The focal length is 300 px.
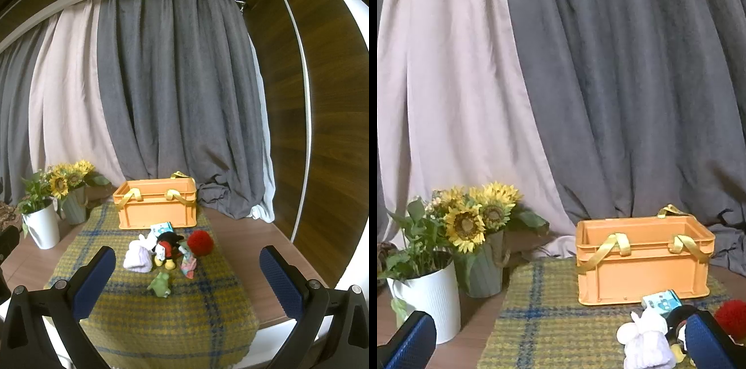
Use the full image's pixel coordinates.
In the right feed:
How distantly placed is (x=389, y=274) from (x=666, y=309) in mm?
514

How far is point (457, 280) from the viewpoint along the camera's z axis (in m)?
0.60

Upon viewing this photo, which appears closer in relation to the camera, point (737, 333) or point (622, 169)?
point (737, 333)

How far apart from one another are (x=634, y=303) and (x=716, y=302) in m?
0.18

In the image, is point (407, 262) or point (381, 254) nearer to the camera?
point (407, 262)

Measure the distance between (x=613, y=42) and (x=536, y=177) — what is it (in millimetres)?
428

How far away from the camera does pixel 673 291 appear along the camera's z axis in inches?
22.12

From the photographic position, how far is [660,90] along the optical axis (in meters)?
0.69

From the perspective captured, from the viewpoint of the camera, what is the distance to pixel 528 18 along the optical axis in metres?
0.73

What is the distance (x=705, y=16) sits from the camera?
605 millimetres

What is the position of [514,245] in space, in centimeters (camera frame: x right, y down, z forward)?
(-14.0, 17.9, 87.9)

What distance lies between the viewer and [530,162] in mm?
833

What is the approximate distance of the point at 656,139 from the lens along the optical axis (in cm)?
72.0

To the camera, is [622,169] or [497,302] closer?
[497,302]

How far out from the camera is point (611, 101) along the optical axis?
0.74 metres

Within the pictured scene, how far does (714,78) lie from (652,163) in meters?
0.27

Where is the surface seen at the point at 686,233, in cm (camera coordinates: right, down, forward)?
(31.4, 11.6, 70.6)

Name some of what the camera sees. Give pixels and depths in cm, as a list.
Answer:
- white plush (647, 345): 37.8 cm
- crate (642, 264): 58.5 cm
